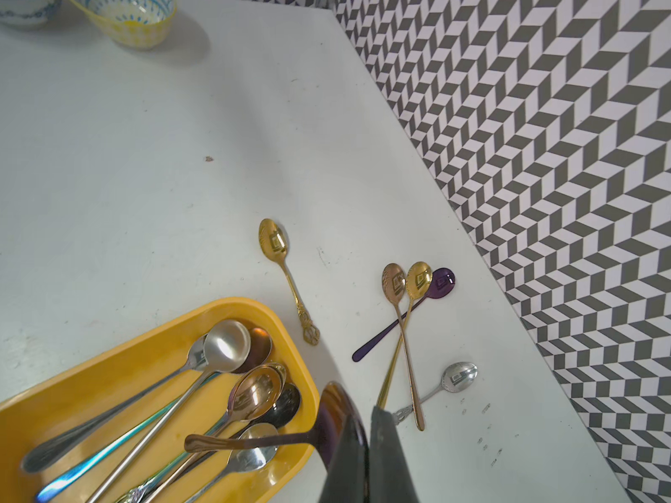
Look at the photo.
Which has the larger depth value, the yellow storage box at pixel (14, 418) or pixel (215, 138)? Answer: pixel (215, 138)
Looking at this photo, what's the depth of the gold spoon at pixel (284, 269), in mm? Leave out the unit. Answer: 390
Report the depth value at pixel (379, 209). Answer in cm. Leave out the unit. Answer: 50.7
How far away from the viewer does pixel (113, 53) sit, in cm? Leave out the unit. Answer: 43.7
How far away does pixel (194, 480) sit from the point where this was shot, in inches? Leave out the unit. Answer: 10.5
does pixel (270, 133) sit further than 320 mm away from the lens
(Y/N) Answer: Y
